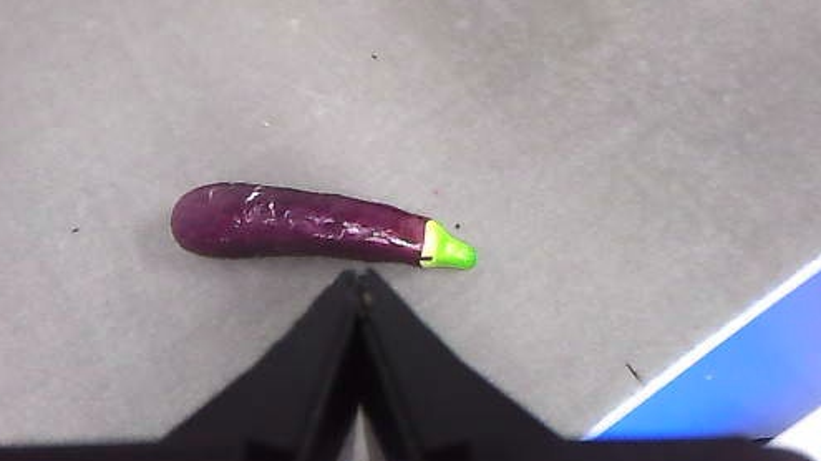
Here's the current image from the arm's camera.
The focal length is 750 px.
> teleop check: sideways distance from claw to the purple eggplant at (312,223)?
2.5 centimeters left, roughly.
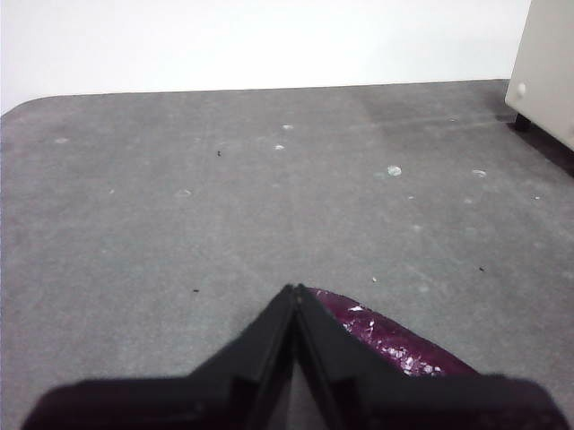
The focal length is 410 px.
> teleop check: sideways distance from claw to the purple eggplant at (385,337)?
4.7 centimeters right, roughly.
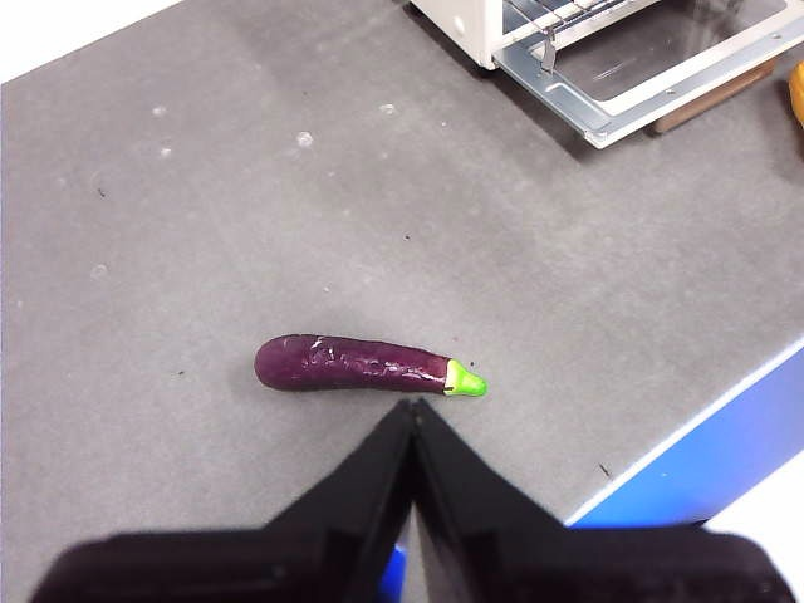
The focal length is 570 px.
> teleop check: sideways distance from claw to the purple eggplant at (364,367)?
3.4 centimeters left, roughly.
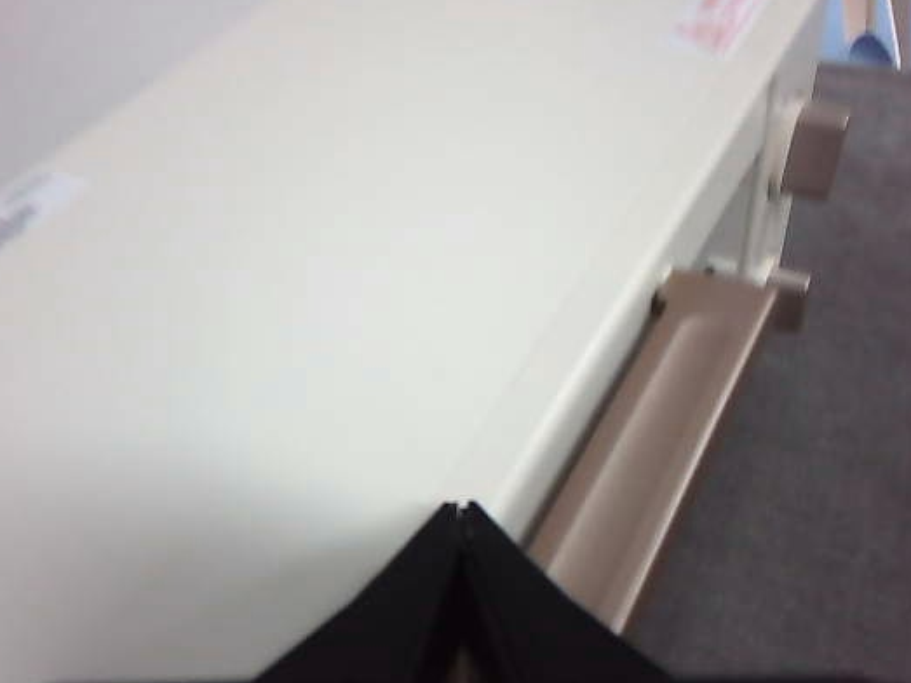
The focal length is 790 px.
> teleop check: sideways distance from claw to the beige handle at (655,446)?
4.1 centimeters right, roughly.
